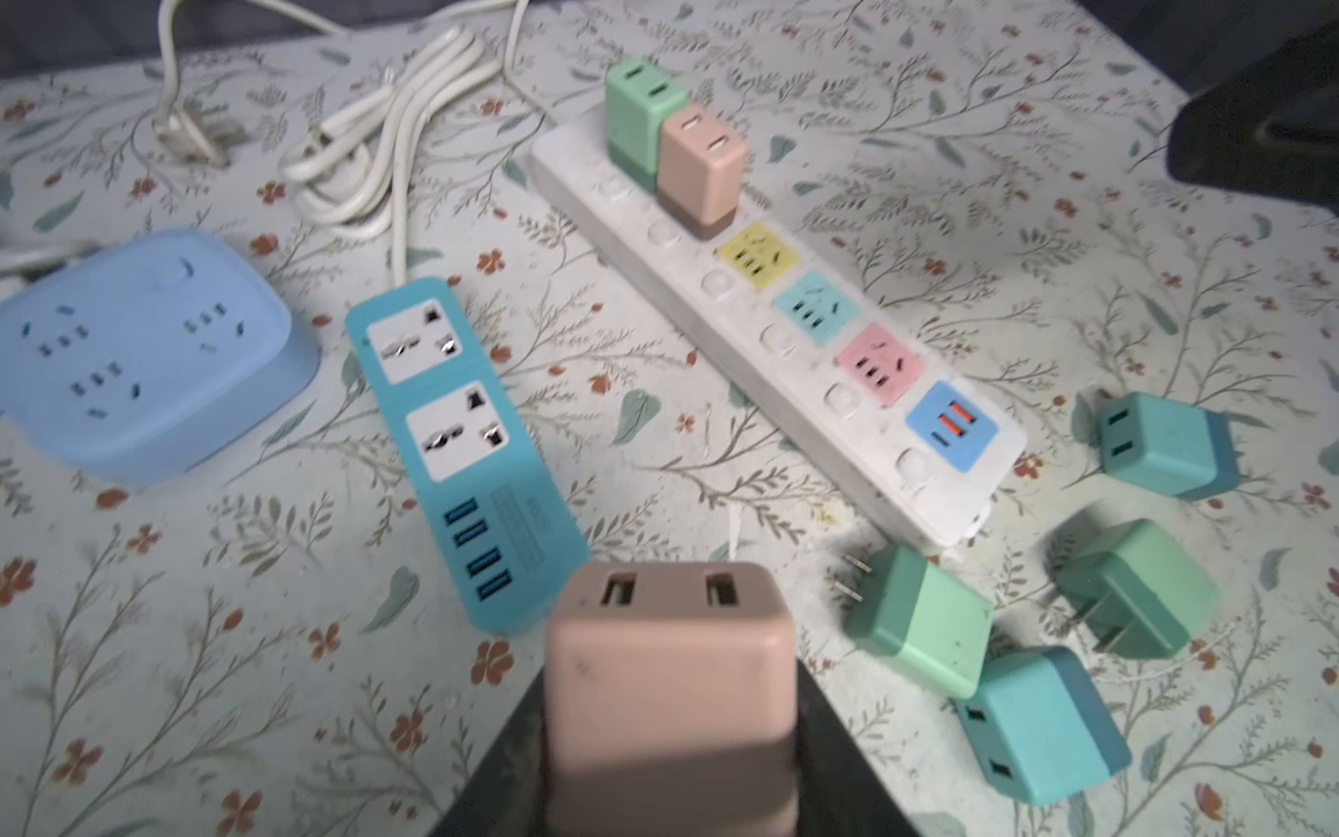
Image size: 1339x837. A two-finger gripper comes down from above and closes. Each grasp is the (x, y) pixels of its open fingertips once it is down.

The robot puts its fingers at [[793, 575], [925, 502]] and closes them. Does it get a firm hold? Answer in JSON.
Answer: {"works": false, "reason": "slips"}

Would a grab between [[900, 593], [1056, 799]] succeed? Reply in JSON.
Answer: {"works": false, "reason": "finger_hits_object"}

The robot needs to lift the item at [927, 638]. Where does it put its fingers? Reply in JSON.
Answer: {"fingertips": [[913, 746], [1011, 596]]}

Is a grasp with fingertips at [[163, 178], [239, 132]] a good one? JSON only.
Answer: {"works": true}

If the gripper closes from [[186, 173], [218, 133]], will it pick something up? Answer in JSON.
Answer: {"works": true}

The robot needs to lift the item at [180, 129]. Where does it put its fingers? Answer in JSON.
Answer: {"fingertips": [[179, 173], [219, 130]]}

